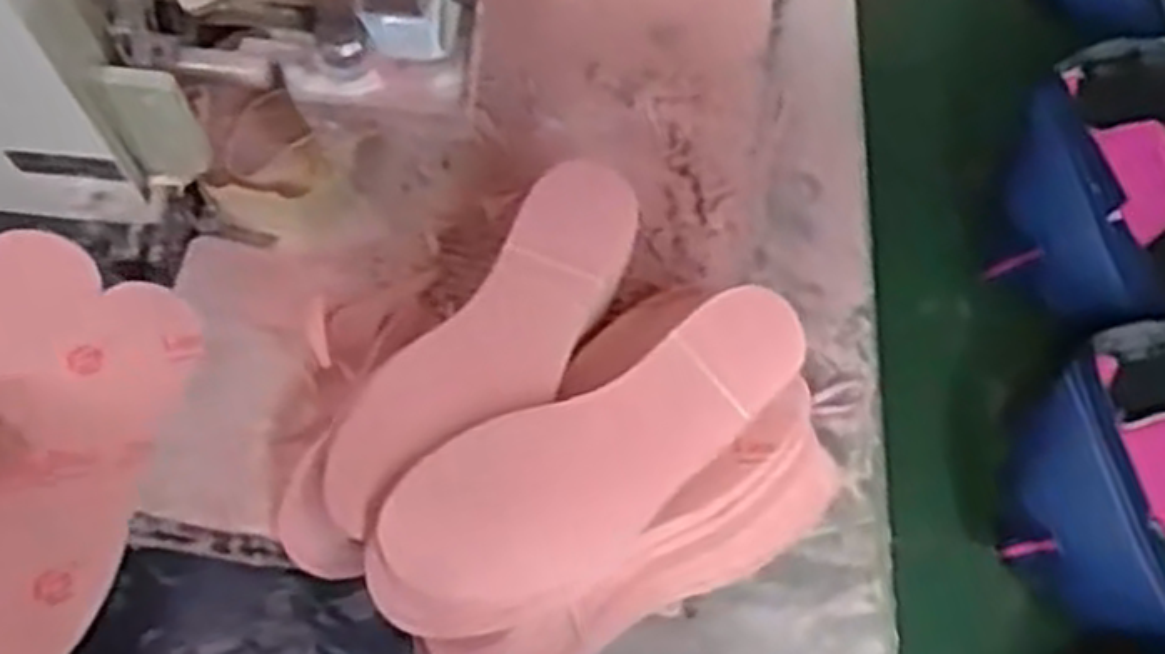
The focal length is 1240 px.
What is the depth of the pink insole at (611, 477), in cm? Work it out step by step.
Opposite edges: (395, 576), (806, 349)
Physical span ≈ 20.5 cm
Span in pixels = sqrt((806 - 395)^2 + (576 - 349)^2) = 470 px
Distance from the camera = focal length * physical span / span in pixels = 1240 * 20.5 / 470 = 54.1 cm
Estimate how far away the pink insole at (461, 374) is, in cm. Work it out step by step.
Opposite edges: (630, 189), (339, 529)
Physical span ≈ 20.5 cm
Span in pixels = sqrt((630 - 339)^2 + (529 - 189)^2) = 448 px
Distance from the camera = focal length * physical span / span in pixels = 1240 * 20.5 / 448 = 56.7 cm
